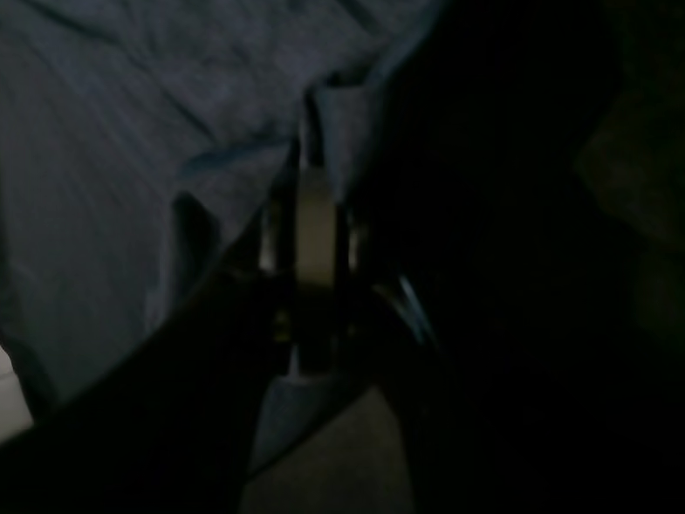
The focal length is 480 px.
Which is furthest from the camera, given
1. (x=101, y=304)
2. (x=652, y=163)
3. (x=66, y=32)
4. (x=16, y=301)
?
(x=16, y=301)

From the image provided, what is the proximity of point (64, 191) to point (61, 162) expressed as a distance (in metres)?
0.021

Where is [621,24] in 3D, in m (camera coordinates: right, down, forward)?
(0.050, -0.041, 0.085)

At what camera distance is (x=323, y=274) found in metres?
0.091

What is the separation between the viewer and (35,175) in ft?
1.141

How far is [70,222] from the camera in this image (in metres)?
0.324

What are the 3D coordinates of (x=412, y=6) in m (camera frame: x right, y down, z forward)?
(0.015, -0.055, 0.104)

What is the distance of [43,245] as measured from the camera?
39.2 centimetres

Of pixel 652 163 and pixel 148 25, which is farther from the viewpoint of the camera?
pixel 148 25

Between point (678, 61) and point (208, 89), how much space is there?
14.0 cm

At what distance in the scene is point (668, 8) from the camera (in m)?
0.080

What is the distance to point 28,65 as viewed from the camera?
28.6cm

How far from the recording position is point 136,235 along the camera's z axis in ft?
0.840

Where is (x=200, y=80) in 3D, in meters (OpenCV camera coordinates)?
(-0.052, -0.064, 0.171)

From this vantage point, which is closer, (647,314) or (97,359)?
(647,314)

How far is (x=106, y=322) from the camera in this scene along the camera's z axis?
13.20 inches

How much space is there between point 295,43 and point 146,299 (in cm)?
19.3

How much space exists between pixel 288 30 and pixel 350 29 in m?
0.026

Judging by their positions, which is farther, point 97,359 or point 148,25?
point 97,359

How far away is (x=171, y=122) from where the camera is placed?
19.5cm

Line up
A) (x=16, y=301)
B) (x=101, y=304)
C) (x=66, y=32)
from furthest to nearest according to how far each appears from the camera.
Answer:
(x=16, y=301) > (x=101, y=304) > (x=66, y=32)

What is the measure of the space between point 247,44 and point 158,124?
0.245 ft

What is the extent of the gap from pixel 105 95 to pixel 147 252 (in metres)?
0.082
